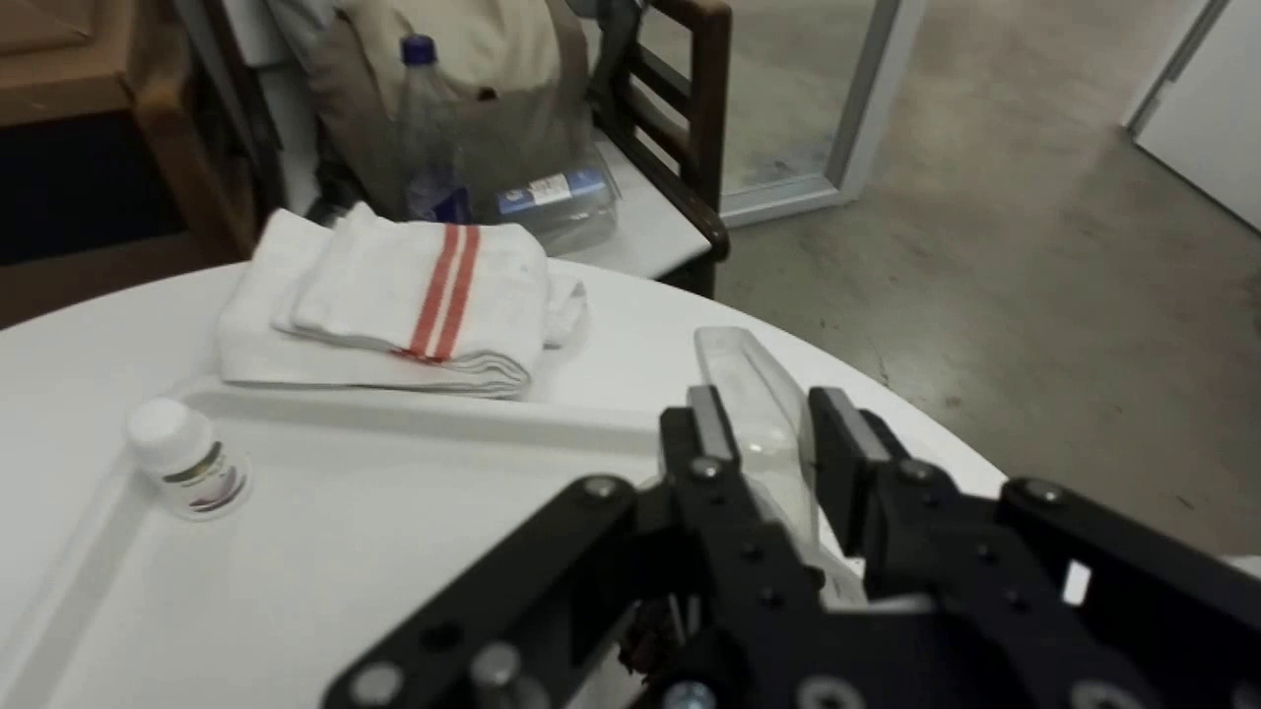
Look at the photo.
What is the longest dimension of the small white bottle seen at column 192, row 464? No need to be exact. about 3 inches
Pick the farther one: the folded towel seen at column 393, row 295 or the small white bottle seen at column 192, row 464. the folded towel
